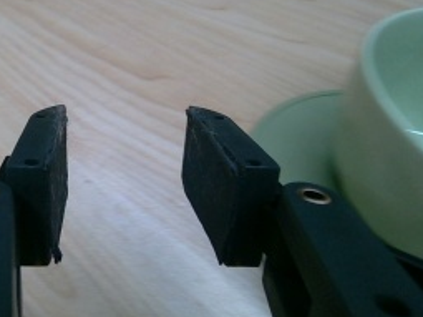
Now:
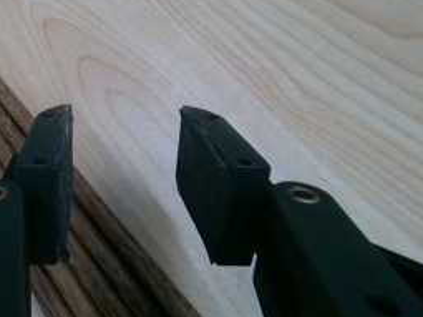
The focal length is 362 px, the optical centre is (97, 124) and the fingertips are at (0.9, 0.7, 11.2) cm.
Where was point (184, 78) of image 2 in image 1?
out of view
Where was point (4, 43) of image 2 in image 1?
out of view
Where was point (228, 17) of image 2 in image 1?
[32, 81]
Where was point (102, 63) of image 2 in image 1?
out of view
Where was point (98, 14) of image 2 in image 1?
out of view
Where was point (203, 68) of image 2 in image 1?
[11, 120]
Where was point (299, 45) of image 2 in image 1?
[81, 94]
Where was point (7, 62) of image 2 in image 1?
out of view
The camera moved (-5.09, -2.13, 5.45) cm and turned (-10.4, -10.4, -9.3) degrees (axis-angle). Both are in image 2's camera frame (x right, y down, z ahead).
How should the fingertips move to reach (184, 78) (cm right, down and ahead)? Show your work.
Match in image 1: out of view, so can't triangulate
Depth: about 14.7 cm
Right of the camera = (x - centre x) * depth / focal length = (184 - 97) * 14.7 / 362 = 3.5 cm
Down from the camera = (y - centre y) * depth / focal length = (78 - 124) * 14.7 / 362 = -1.9 cm
Offset = (right, down, depth) - fingertips = (3.5, -1.9, 14.7) - (0.9, 0.7, 11.2) = (2.6, -2.6, 3.5) cm
Would closing now pinch that exact spot? no
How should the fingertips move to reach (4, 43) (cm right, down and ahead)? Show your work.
Match in image 1: out of view, so can't triangulate
Depth: about 16.3 cm
Right of the camera = (x - centre x) * depth / focal length = (4 - 97) * 16.3 / 362 = -4.2 cm
Down from the camera = (y - centre y) * depth / focal length = (43 - 124) * 16.3 / 362 = -3.6 cm
Offset = (right, down, depth) - fingertips = (-4.2, -3.6, 16.3) - (0.9, 0.7, 11.2) = (-5.1, -4.3, 5.1) cm
Would closing now pinch that exact spot? no
